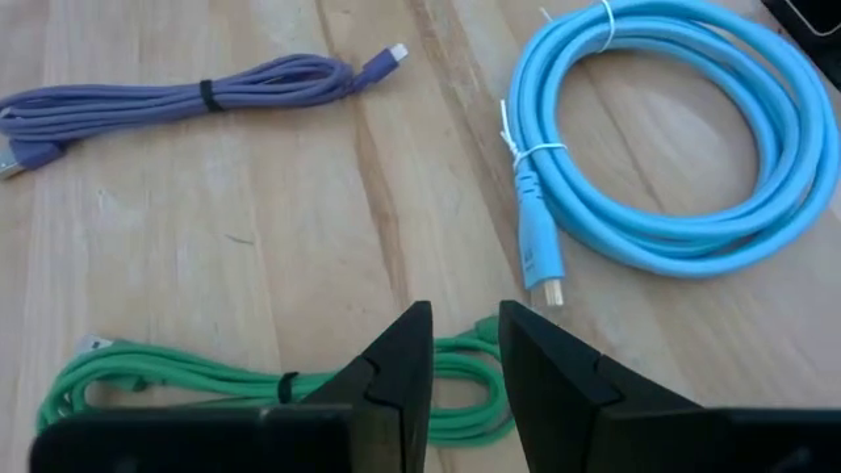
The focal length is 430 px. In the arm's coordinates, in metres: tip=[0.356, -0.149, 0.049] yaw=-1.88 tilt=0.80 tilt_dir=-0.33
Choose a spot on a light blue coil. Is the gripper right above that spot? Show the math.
Light blue coil: at (683, 132)
Where the gripper would land: (450, 351)
Offset right in the picture ≈ 0.111 m
Offset up in the picture ≈ 0.102 m
Picture right, in the arm's axes = (cos(yaw), sin(yaw)) = (cos(-1.88), sin(-1.88)) = (-0.304, -0.953)
Picture up, in the arm's axes = (-sin(yaw), cos(yaw)) = (0.953, -0.304)
Move = offset right · picture right + offset up · picture up = 0.111 · (-0.304, -0.953) + 0.102 · (0.953, -0.304) = (0.063, -0.137) m
New position = tip + move = (0.356, -0.149) + (0.063, -0.137) = (0.419, -0.286) m
Distance to move = √(0.063² + (-0.137)²) = 0.151 m
Lined up (within 0.02 m)? 0.151 ≥ 0.02, so no
